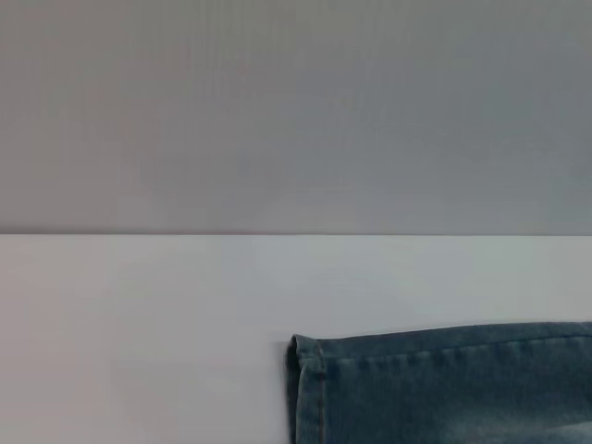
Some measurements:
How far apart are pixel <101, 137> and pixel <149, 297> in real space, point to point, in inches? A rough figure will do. About 5 in.
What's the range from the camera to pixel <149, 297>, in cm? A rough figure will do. About 41 cm.
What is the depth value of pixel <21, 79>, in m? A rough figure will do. About 0.35 m.
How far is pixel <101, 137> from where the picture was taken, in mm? About 388 mm.
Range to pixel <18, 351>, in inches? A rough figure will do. About 14 in.
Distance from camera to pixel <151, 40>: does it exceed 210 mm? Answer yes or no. Yes.
